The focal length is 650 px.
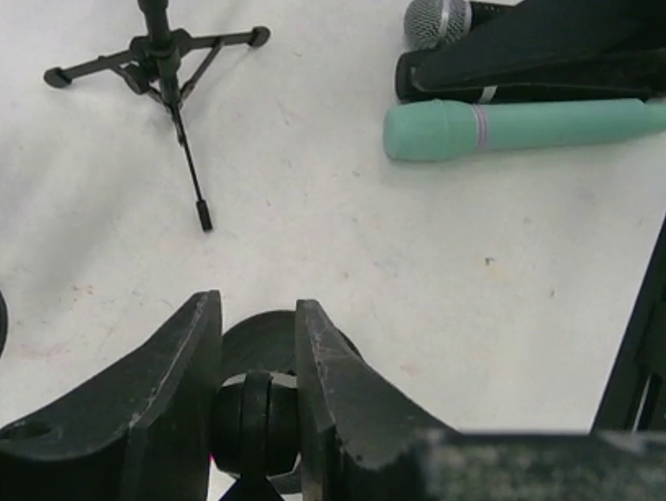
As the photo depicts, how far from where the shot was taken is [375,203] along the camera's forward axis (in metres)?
0.487

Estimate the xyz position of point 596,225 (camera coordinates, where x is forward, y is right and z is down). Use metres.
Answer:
(0.503, 0.198, -0.019)

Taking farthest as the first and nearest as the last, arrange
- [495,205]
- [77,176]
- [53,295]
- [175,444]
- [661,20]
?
[495,205] > [77,176] > [53,295] > [661,20] > [175,444]

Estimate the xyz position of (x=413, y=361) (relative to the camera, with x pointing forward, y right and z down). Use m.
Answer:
(0.449, 0.054, 0.075)

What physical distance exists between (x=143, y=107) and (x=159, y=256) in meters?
0.125

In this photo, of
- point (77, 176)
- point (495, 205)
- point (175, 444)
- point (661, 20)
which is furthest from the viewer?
point (495, 205)

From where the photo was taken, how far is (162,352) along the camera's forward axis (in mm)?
101

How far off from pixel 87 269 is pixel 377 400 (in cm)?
40.0

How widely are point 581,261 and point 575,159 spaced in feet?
0.279

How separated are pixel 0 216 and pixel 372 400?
44.2 cm

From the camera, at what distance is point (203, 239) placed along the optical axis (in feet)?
1.510

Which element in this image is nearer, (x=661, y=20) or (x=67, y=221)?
(x=661, y=20)

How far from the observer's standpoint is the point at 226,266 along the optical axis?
45.6 cm

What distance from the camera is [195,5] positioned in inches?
20.91

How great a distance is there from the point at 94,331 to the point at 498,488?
0.431 metres

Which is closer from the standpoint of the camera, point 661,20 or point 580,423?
point 661,20

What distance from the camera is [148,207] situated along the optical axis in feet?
1.521

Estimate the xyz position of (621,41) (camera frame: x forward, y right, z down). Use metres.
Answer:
(0.205, 0.089, -0.065)

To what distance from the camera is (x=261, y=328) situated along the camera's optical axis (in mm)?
118

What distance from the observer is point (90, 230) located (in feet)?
1.484

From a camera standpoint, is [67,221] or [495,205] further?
[495,205]

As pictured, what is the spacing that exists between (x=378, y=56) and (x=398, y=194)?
125mm

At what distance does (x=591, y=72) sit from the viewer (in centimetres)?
21.3
